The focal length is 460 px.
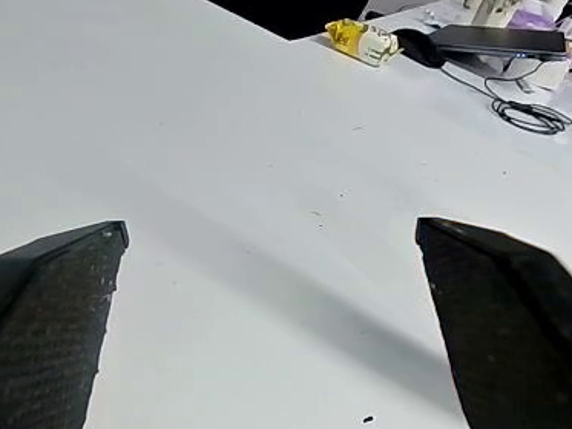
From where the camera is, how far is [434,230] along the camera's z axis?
9.6cm

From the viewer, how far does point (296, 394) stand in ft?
0.65

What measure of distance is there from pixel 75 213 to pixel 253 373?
0.405 ft

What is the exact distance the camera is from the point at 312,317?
9.28 inches

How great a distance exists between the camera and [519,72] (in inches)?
33.57

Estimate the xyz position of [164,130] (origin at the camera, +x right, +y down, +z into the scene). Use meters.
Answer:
(-0.088, -0.060, 0.329)

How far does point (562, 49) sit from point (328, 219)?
70.2 centimetres

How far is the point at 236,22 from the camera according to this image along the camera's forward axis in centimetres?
58.4

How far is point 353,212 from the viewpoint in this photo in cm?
32.6

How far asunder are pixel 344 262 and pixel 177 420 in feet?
0.46

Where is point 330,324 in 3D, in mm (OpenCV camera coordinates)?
(22, 55, 237)

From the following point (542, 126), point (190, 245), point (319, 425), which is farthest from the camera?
point (542, 126)

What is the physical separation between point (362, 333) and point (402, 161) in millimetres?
218

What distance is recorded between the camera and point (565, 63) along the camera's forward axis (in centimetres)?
83.5

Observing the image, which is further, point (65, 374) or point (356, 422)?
point (356, 422)

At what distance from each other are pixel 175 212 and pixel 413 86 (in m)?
0.46

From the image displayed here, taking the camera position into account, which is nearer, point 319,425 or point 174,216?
point 319,425

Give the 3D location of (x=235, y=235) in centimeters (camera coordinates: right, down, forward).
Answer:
(-2.9, 1.2, 26.6)

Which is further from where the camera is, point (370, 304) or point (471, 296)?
point (370, 304)

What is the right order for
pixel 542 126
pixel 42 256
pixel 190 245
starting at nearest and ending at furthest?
pixel 42 256
pixel 190 245
pixel 542 126

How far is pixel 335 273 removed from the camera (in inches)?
10.59

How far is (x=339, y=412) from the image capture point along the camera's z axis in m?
0.20

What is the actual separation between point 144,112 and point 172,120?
0.02 m
